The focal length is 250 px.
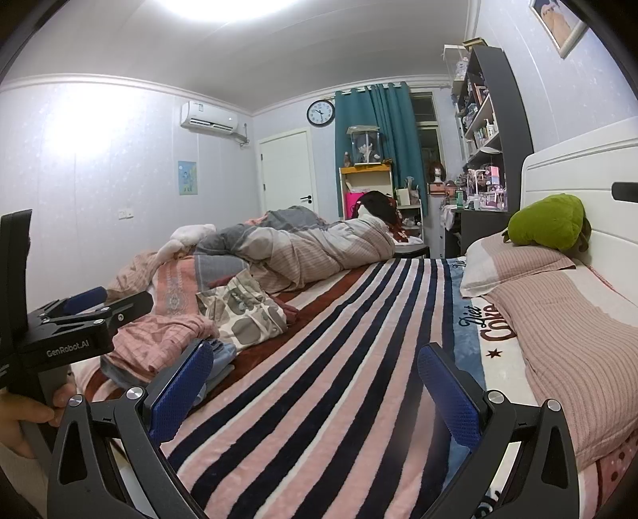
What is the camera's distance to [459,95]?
1.70m

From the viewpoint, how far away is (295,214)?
3.808ft

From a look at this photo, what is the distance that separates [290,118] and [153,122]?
199.6 centimetres

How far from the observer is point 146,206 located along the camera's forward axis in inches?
79.01

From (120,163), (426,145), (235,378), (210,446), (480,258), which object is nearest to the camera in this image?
(210,446)

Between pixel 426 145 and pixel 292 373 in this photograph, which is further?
pixel 426 145

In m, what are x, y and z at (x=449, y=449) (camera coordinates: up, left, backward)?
(-0.247, -0.189, -0.234)

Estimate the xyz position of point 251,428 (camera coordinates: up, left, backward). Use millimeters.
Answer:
(-247, 98, -320)

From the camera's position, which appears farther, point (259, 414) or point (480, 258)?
point (480, 258)

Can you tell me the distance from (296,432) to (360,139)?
3056 mm

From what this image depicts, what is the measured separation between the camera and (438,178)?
259.4cm

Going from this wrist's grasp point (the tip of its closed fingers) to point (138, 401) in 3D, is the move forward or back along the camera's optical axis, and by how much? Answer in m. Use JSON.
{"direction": "back", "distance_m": 0.067}

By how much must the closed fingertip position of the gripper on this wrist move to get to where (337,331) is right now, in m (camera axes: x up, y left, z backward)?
(-0.124, -0.062, -0.514)

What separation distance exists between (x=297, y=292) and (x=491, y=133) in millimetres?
1704

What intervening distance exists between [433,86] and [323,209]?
2.35m

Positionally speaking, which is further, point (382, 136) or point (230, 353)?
point (382, 136)

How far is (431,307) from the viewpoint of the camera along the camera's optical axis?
0.70 m

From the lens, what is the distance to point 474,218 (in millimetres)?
1238

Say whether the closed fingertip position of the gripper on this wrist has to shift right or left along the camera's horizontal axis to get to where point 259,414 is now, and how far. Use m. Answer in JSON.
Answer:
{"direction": "left", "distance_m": 0.091}

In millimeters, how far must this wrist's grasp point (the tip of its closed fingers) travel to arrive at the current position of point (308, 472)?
248

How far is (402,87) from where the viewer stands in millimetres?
2315

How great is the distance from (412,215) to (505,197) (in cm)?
153.1

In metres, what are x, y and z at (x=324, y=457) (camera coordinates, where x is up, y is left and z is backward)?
(-0.252, -0.015, -0.263)

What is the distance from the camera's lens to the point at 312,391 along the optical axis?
0.41 m

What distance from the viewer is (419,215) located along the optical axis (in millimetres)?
2656

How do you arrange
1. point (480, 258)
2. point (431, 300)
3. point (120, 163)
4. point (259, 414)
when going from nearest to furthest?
1. point (259, 414)
2. point (431, 300)
3. point (480, 258)
4. point (120, 163)

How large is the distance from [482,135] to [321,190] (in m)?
2.23
